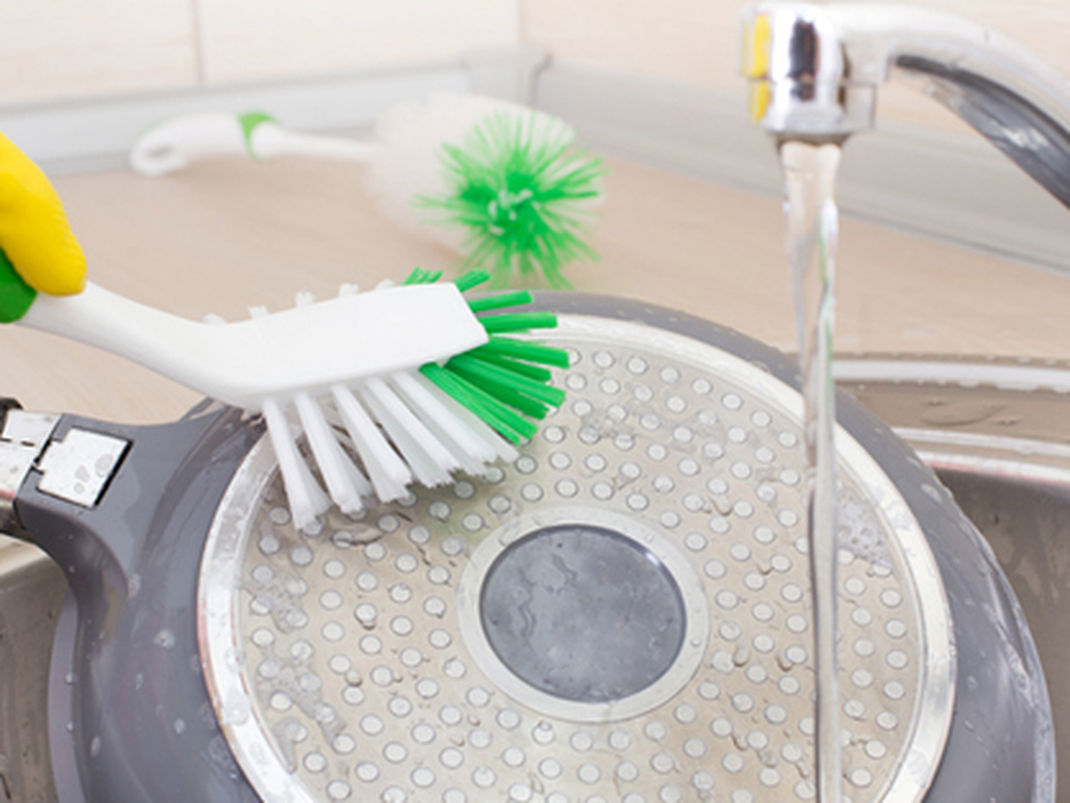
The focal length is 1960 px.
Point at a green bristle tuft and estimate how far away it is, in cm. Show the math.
Location: (519, 198)
Edges: (481, 121), (568, 286)
Span in the image = √((568 − 481)² + (286 − 121)²) = 187 px
Real span ≈ 7.7 cm
Distance from the camera = focal length × real span / span in the image = 1960 × 7.7 / 187 = 80.7 cm
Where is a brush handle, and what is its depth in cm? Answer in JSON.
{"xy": [14, 301], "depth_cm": 50.2}
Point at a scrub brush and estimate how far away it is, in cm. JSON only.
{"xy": [296, 360], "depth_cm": 52.7}
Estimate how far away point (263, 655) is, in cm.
48.7
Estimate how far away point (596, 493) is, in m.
0.53
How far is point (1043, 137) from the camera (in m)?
0.44
